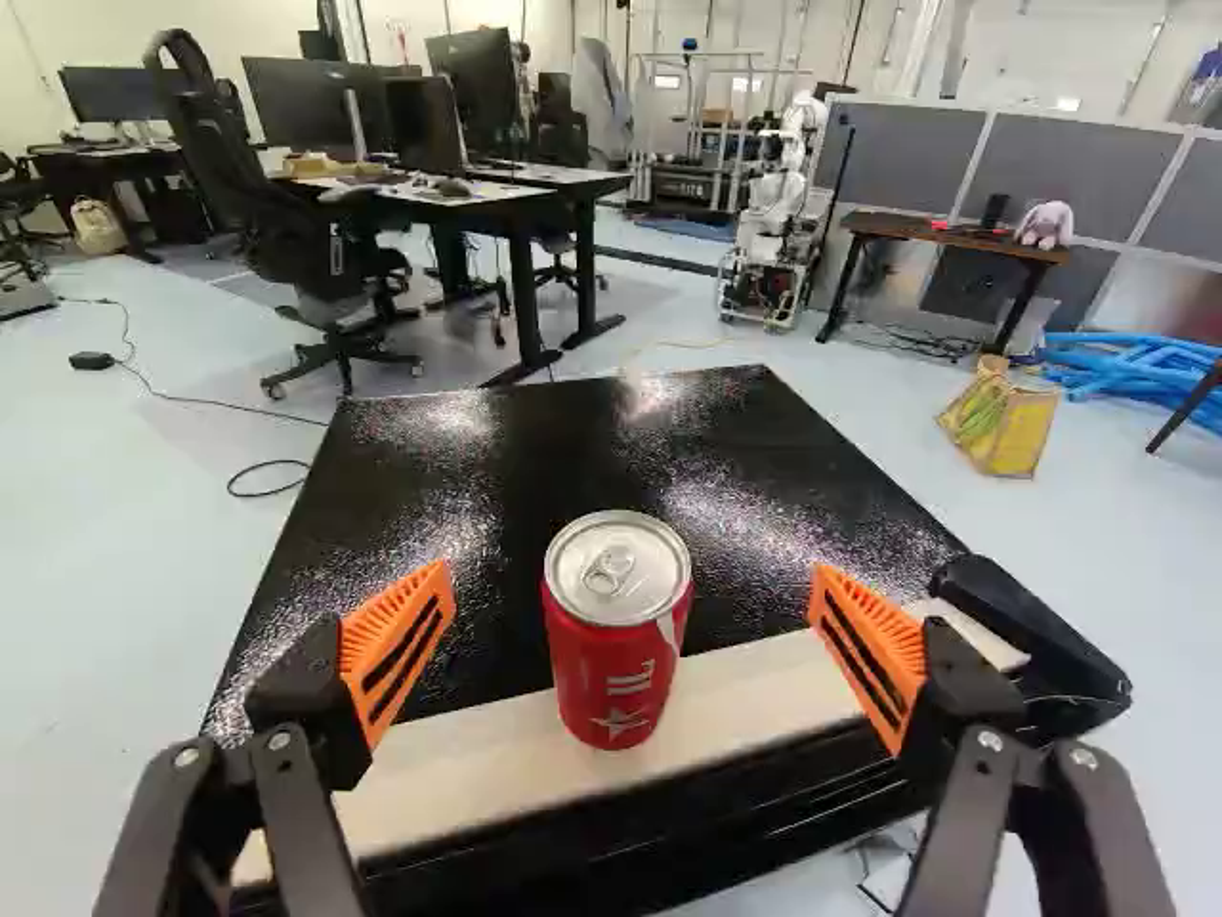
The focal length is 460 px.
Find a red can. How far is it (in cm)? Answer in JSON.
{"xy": [617, 564], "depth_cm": 17.0}
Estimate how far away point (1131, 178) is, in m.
2.231
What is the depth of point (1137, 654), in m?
1.169
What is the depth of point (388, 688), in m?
0.136
